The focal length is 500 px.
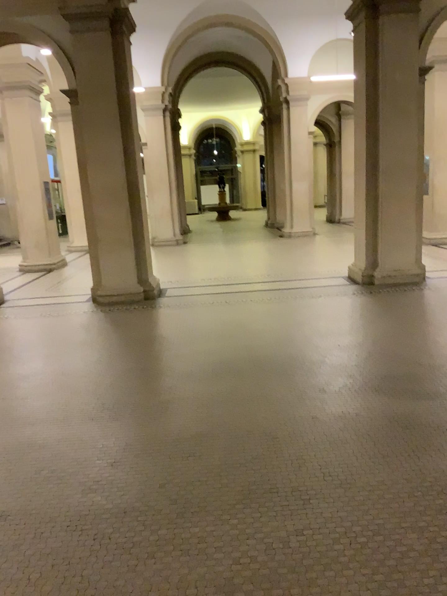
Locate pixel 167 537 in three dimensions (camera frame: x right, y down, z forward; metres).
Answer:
(-0.26, 1.19, 2.39)

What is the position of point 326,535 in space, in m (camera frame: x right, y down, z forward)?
(0.49, 1.15, 2.34)

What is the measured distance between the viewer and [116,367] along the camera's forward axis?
4688 millimetres

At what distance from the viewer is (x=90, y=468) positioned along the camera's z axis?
305cm

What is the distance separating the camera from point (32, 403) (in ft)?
13.3

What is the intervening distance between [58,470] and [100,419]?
670 millimetres

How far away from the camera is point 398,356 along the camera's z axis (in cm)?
456

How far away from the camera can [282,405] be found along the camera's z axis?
3742 millimetres

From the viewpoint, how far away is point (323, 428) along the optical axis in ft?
11.0

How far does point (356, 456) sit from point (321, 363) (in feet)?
5.15

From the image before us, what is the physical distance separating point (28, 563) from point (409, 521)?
1.81 m

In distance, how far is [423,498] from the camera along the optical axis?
2570 millimetres

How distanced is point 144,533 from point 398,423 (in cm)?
184

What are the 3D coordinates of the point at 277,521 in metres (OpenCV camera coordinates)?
(0.27, 1.14, 2.46)

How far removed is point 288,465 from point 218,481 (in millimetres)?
434

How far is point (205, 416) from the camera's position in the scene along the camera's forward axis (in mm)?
3631

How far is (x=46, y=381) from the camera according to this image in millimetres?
4453
